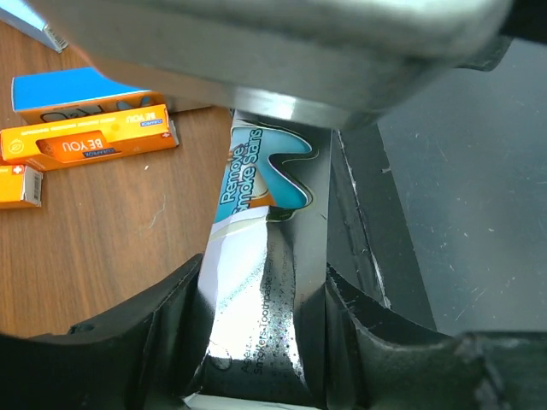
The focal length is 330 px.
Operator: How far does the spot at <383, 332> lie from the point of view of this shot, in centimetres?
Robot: 6.9 centimetres
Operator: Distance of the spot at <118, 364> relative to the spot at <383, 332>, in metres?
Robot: 0.052 metres
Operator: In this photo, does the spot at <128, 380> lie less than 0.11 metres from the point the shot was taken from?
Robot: Yes
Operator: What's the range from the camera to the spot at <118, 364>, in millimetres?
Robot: 61 millimetres
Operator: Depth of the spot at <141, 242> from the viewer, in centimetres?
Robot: 34.8 centimetres
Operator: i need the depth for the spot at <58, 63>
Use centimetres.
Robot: 38.5 centimetres
